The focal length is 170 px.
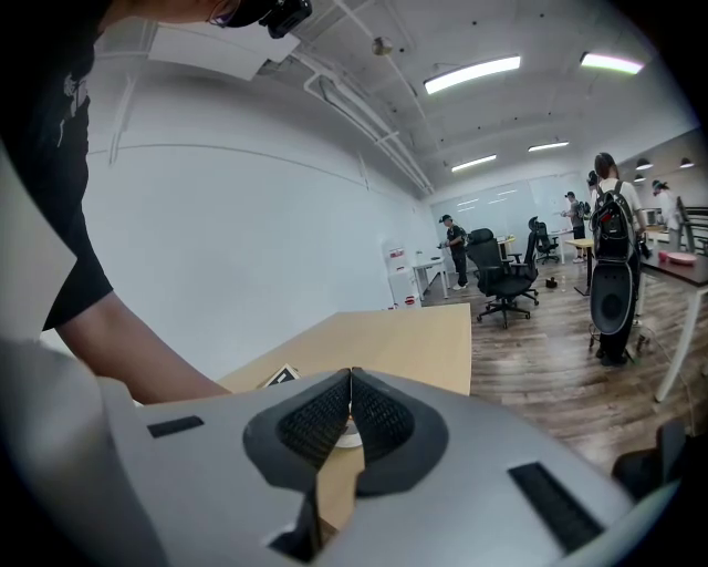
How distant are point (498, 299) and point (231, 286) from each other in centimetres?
297.9

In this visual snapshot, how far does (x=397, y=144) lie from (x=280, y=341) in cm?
278.9

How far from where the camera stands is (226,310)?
2.380ft

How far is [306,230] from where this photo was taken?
1218 mm

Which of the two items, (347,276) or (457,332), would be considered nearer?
(457,332)

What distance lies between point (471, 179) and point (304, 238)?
497.3cm

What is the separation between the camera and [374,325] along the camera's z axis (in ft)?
3.009

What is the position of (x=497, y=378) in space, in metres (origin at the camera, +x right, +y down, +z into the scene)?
(1.060, 0.696, 0.916)

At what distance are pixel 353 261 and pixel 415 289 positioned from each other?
1.043 metres

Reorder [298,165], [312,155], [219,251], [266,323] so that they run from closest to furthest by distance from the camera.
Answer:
1. [219,251]
2. [266,323]
3. [298,165]
4. [312,155]

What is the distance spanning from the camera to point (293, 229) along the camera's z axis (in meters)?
1.122

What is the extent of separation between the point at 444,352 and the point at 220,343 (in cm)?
98.4

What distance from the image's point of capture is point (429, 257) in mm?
4421

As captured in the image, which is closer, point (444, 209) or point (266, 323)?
point (266, 323)

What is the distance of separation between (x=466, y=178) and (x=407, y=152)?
2.758 m

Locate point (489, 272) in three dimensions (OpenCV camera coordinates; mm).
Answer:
(1481, -126, 1540)

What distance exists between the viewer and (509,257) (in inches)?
126.03

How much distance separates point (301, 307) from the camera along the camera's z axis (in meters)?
1.104

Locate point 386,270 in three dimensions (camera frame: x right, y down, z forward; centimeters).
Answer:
(42.7, -18.1, 218.3)

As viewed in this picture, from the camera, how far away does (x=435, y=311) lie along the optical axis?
844 mm

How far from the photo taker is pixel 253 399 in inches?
2.53

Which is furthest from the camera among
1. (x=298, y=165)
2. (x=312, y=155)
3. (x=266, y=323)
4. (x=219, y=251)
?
(x=312, y=155)

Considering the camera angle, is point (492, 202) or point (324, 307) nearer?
point (324, 307)
